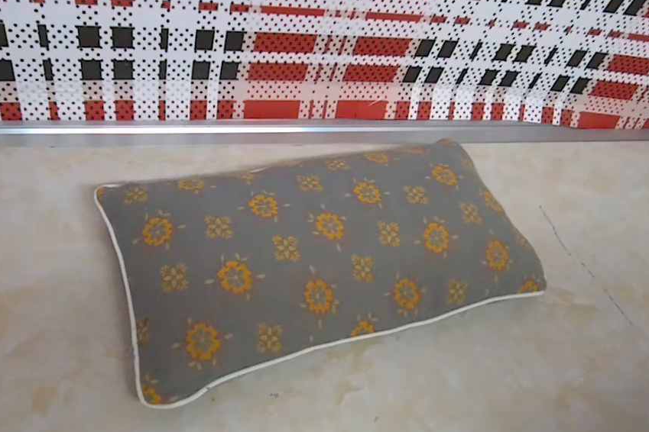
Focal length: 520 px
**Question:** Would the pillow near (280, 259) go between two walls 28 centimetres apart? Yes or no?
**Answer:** Yes.

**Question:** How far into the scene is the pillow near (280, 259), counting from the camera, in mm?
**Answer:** 375 millimetres.

